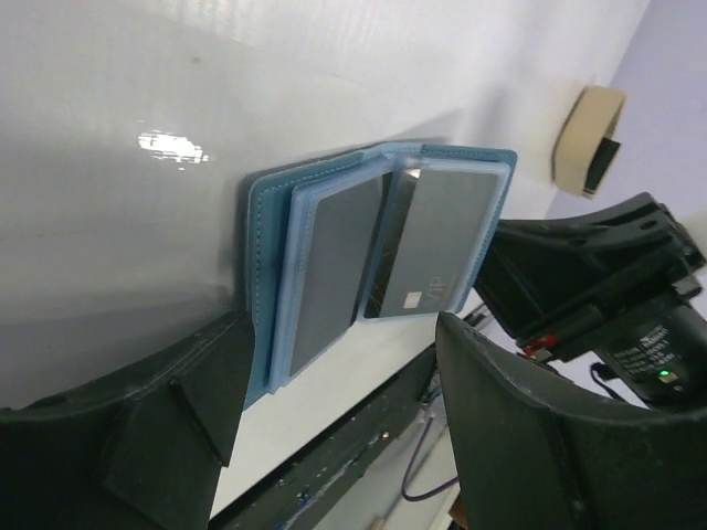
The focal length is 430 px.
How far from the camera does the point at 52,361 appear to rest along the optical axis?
0.105 m

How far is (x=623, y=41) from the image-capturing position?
22.54 inches

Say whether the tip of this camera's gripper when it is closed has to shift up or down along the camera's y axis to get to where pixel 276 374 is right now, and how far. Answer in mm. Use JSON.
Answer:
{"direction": "down", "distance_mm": 27}

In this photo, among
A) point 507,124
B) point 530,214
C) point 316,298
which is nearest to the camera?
point 316,298

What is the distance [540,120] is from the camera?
0.398m

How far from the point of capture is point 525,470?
0.067m

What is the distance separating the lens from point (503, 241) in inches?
9.67

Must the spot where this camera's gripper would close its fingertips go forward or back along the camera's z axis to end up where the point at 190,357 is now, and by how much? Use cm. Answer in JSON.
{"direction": "back", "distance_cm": 5.1}

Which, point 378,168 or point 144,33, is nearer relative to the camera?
point 144,33

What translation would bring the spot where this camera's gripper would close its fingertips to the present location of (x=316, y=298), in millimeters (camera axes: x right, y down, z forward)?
(-11, -5, 30)

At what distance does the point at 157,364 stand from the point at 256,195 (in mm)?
58

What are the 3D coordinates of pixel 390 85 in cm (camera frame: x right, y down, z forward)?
(1.4, -7.3, 17.0)

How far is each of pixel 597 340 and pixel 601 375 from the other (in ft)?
0.120

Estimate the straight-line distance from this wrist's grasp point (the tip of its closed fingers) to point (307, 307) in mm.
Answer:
30

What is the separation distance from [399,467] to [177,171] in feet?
2.165

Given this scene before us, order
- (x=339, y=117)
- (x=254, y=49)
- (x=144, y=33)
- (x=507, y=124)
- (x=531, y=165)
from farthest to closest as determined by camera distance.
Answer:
(x=531, y=165), (x=507, y=124), (x=339, y=117), (x=254, y=49), (x=144, y=33)

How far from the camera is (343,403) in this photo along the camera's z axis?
0.304 meters

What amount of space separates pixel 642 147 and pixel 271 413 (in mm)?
749

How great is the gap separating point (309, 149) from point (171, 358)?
0.276 ft

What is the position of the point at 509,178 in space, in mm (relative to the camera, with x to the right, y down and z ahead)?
(78, -47, 217)

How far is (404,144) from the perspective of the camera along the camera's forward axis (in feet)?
0.623

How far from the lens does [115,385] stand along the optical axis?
0.080 meters

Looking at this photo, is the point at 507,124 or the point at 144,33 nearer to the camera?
the point at 144,33

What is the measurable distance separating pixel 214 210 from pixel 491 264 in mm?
178

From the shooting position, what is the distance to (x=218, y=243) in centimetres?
13.3

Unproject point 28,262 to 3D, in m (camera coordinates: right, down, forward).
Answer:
(-0.069, -0.002, 0.090)
